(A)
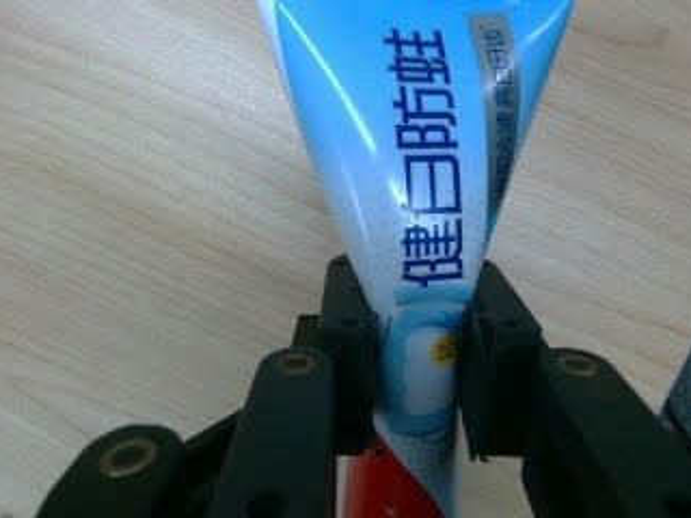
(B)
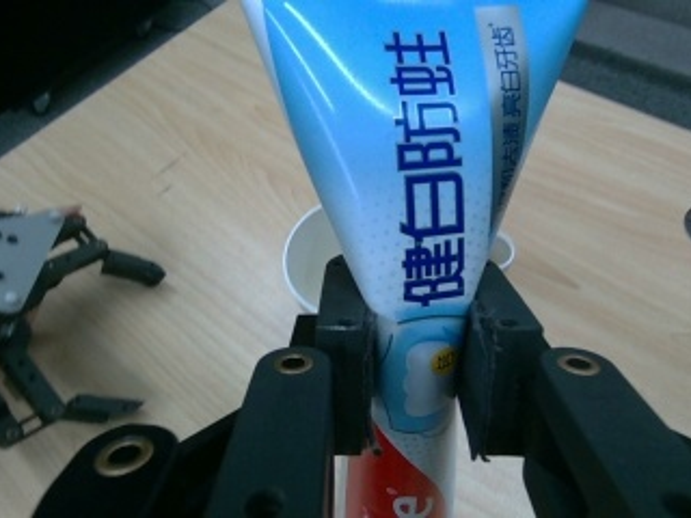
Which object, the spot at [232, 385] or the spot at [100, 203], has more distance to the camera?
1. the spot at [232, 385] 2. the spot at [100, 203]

2

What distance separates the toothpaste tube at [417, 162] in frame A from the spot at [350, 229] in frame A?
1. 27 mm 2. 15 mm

2

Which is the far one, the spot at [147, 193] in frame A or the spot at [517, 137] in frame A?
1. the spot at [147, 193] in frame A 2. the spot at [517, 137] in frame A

1

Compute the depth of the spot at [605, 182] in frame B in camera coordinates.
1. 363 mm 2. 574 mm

1

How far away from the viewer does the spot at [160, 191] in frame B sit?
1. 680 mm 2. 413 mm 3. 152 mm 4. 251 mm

2

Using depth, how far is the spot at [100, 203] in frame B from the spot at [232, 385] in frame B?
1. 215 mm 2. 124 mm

1

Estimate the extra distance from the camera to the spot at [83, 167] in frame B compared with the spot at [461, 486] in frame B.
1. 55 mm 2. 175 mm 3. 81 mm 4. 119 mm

2

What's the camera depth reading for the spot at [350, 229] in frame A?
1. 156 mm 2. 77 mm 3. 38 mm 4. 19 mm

2

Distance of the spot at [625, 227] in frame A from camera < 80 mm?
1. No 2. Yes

1

